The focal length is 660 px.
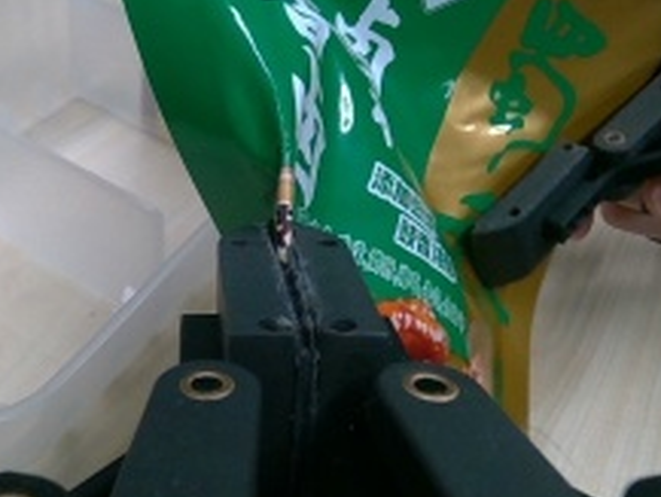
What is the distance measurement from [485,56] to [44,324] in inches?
6.88

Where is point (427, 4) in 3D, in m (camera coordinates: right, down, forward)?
(0.024, -0.062, 0.172)

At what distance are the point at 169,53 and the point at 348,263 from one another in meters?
0.06

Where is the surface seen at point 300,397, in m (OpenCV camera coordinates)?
(-0.004, 0.018, 0.080)

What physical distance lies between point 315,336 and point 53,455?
162 mm

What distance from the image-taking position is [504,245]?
0.19 m

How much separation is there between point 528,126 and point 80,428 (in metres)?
0.17

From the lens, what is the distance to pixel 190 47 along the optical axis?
0.12m

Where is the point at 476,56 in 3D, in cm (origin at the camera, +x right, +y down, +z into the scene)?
(3.8, -5.1, 18.4)

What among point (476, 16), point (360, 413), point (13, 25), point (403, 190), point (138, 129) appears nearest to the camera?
point (360, 413)

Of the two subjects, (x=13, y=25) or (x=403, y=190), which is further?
(x=13, y=25)

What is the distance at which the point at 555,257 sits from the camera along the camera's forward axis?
339 mm

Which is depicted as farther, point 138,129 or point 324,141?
point 138,129

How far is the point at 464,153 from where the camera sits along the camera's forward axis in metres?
0.19

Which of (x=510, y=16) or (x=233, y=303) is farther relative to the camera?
(x=510, y=16)

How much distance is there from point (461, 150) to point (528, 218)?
0.082ft

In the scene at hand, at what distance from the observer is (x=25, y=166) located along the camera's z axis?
0.709 ft

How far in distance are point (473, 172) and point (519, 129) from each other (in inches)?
0.70

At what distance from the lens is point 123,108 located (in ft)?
1.06

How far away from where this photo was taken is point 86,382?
19.2cm

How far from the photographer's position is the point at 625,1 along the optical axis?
190mm

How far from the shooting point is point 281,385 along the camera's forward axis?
80mm

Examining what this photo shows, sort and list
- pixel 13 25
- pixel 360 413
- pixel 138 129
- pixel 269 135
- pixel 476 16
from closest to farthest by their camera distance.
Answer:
1. pixel 360 413
2. pixel 269 135
3. pixel 476 16
4. pixel 13 25
5. pixel 138 129
